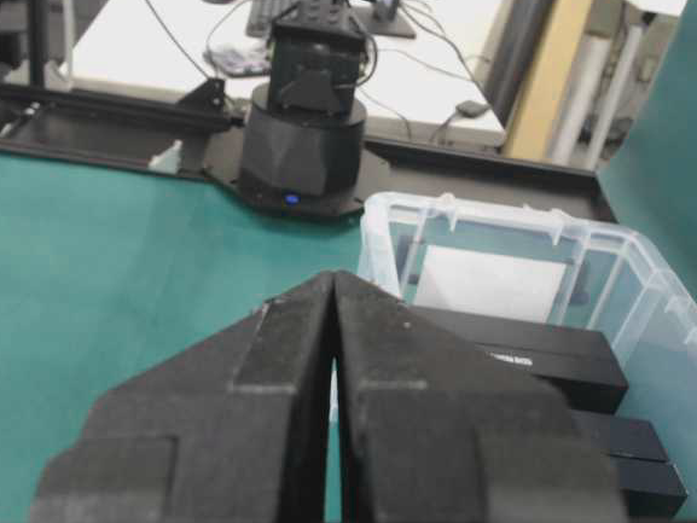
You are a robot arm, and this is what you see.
Which is nearer in depth, the spot at pixel (518, 192) or the spot at pixel (383, 484)?
Closer: the spot at pixel (383, 484)

Which is nearer in depth, the spot at pixel (16, 378) or the spot at pixel (493, 87)?
Closer: the spot at pixel (16, 378)

Which is nearer in depth, the spot at pixel (199, 504) or the spot at pixel (587, 359)?
Closer: the spot at pixel (199, 504)

Give me the depth of the spot at pixel (352, 133).
Maybe 76.2cm.

need distance the spot at pixel (493, 87) to the spot at pixel (587, 359)
It's about 178.7cm.

The spot at pixel (383, 484) is how far from the spot at pixel (199, 504)?
My estimate is 1.8cm.

So how far is the spot at pixel (518, 192) from the spot at pixel (16, 378)?
approx 60.3cm

